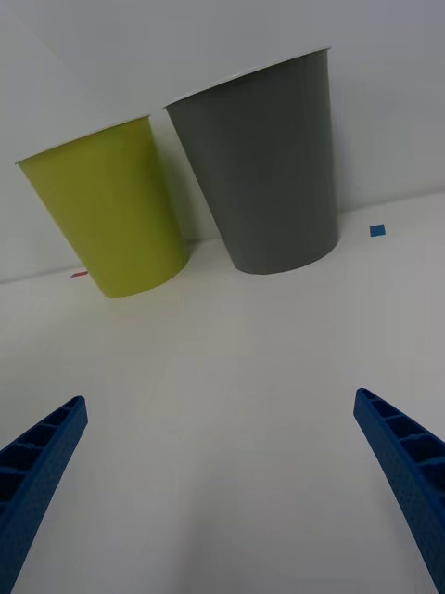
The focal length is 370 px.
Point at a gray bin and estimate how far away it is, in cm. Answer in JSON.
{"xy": [263, 160], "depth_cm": 40.4}
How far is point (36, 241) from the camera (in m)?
0.776
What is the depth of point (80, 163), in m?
0.454
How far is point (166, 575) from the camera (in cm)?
20.2
